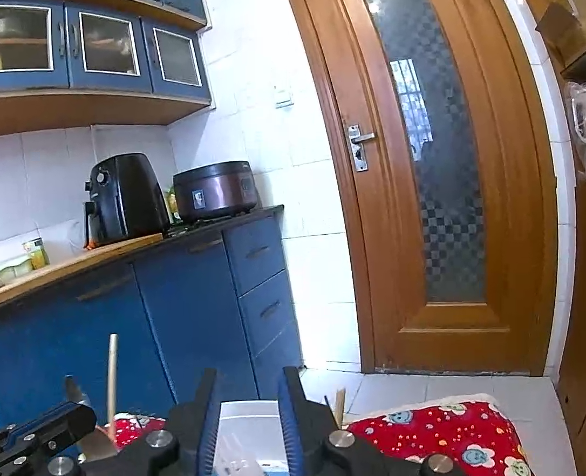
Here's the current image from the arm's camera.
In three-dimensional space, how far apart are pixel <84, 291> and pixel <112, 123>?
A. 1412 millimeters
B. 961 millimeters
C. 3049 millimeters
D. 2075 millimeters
B.
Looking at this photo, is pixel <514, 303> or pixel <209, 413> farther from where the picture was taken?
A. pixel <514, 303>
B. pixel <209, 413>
A.
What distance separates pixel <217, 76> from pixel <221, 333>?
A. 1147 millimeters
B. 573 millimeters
A.
